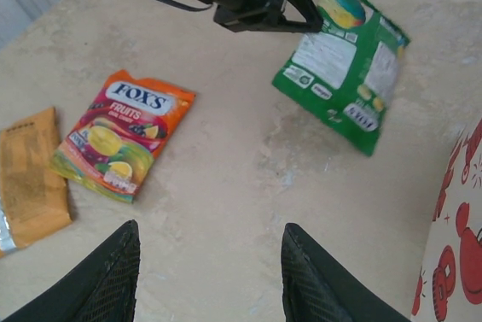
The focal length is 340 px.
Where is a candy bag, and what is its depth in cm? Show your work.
Pixel: (126, 137)
Edges: (87, 187), (153, 79)
Apparent size = sqrt((153 - 87)^2 + (187 - 79)^2) = 127 px
True size: about 16.3 cm
Depth = focal length * true size / apparent size = 340 * 16.3 / 127 = 43.6 cm
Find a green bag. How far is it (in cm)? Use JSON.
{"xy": [347, 65], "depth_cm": 35.6}
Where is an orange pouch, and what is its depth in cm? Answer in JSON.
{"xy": [2, 187], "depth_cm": 39.9}
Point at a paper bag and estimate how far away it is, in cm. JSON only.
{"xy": [458, 248], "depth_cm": 21.5}
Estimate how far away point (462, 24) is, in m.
0.415
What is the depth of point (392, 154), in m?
0.354
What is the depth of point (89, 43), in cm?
54.7
